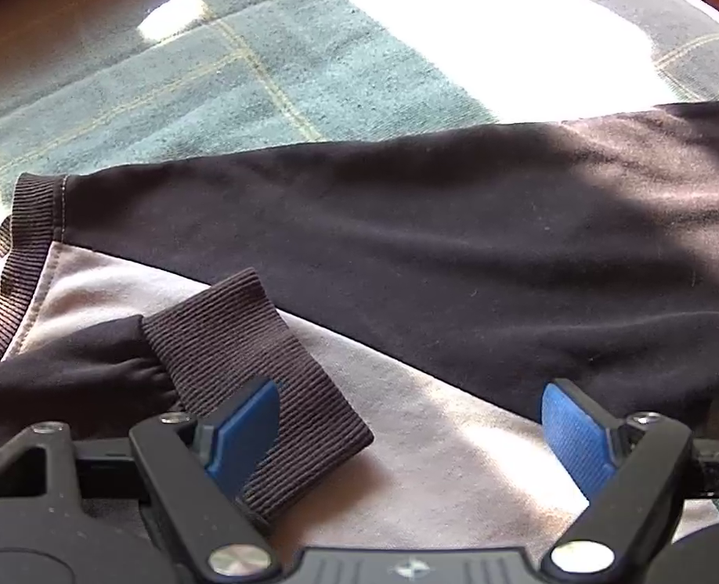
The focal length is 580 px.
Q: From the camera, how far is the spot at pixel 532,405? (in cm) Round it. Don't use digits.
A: nineteen centimetres
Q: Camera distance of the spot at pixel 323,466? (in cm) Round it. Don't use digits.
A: seventeen centimetres
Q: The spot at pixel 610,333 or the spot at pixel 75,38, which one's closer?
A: the spot at pixel 610,333
